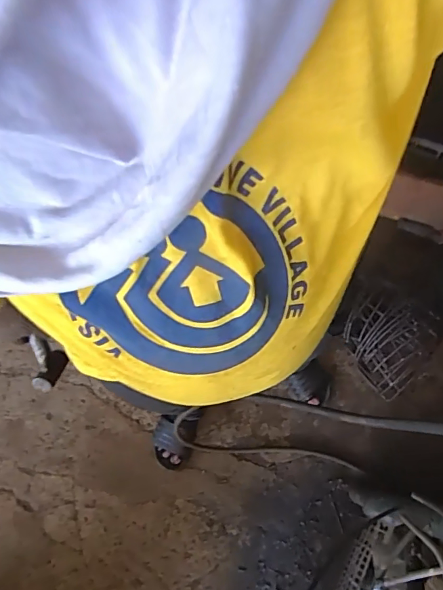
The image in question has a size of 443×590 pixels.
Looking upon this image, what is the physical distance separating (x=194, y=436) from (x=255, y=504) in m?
0.25

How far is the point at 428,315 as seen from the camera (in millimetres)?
1198

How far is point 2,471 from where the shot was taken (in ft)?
4.04

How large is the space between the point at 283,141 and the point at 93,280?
0.355 ft

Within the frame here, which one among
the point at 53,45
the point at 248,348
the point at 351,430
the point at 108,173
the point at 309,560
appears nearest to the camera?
the point at 53,45

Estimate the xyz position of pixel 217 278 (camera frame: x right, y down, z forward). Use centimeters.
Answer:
(-0.1, -0.6, 28.3)

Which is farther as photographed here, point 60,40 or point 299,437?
point 299,437

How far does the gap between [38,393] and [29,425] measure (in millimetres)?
93

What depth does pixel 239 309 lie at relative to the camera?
0.29 m

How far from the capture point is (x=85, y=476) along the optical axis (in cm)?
121.6

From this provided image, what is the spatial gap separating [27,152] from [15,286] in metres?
0.07

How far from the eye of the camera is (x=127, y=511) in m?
1.18

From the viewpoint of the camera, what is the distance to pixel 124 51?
0.20 meters

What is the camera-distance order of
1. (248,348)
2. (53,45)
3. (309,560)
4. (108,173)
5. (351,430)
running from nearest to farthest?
(53,45), (108,173), (248,348), (309,560), (351,430)

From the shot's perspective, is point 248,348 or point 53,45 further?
point 248,348

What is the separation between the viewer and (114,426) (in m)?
1.25

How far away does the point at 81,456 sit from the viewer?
4.054 ft

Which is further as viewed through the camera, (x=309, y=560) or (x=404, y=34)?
(x=309, y=560)

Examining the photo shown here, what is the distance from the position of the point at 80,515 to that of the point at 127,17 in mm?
1259

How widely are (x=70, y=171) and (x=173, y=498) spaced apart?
3.701 feet

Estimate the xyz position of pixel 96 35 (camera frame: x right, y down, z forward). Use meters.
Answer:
(-0.043, -0.087, 0.192)

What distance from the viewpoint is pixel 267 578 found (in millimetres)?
1076

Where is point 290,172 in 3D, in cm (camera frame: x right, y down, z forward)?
(3.6, -5.9, 25.6)
